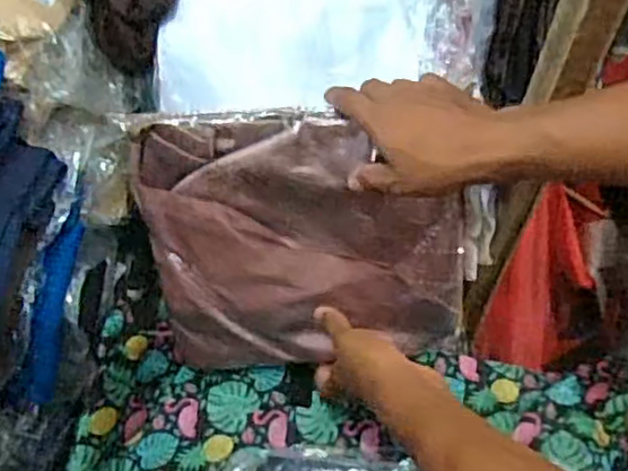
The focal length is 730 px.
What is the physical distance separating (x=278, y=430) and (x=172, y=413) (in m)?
0.103

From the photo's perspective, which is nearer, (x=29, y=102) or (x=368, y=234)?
(x=29, y=102)

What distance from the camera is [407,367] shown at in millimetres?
547

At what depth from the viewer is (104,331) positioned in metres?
0.646

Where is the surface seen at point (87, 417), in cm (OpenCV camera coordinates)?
(-19.6, 15.7, 63.3)

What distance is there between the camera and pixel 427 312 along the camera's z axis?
0.672 metres

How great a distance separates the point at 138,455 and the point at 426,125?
1.354 ft

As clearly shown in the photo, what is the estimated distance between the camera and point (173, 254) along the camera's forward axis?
0.645 metres

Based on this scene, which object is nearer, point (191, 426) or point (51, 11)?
point (51, 11)

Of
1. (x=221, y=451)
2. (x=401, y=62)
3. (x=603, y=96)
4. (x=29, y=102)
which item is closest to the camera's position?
(x=603, y=96)

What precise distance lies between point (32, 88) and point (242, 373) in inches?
13.23

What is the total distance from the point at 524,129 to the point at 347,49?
0.233 metres

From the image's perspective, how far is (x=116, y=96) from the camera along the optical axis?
0.643 metres

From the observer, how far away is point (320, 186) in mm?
601

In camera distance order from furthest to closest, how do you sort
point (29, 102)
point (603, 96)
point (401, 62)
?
point (401, 62) > point (29, 102) > point (603, 96)

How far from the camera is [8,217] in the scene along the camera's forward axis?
496 mm

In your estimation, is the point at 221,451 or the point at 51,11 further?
the point at 221,451

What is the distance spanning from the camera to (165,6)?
2.061 feet

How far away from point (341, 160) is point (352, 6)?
145 millimetres

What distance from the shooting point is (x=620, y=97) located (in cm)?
40.2

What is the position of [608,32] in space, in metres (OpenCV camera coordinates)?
(0.167, -0.116, 0.416)

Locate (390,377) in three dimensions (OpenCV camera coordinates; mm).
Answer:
(52, 98, 521)

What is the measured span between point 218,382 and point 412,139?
0.345 m
